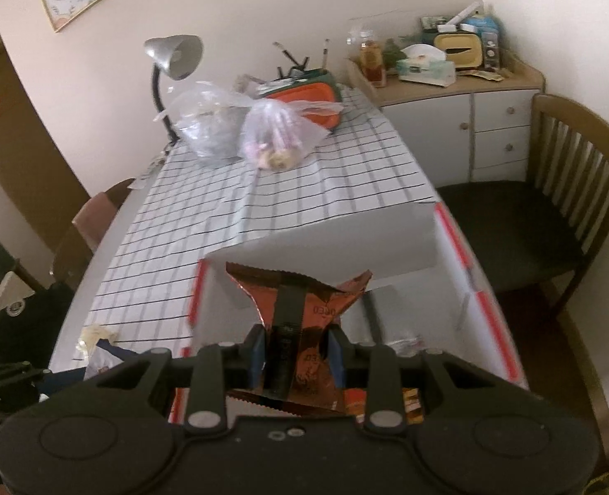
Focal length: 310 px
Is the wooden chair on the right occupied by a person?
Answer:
No, nobody is sitting on that chair.
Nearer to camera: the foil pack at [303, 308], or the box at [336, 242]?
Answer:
foil pack
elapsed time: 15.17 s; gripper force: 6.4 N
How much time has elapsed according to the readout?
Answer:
15.17 s
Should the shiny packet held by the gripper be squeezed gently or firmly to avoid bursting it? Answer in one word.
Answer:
Gently
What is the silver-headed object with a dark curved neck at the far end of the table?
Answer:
A desk lamp
